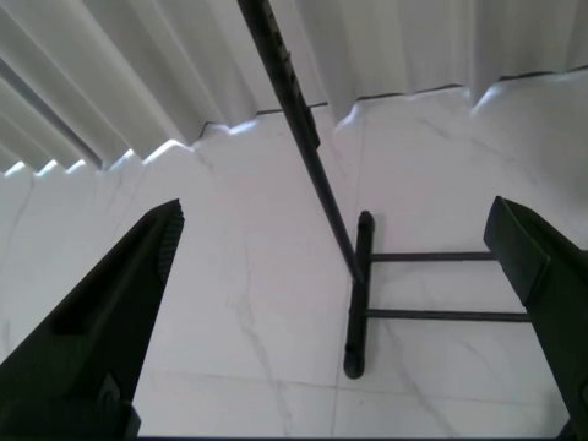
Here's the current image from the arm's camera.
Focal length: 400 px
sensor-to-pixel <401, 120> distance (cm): 120.2
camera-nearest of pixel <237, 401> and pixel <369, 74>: pixel <237, 401>
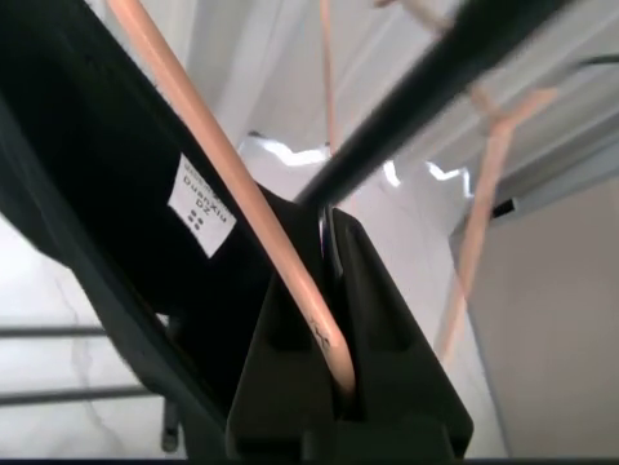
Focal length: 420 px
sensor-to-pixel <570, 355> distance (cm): 119.2
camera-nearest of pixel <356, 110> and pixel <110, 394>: pixel <110, 394>
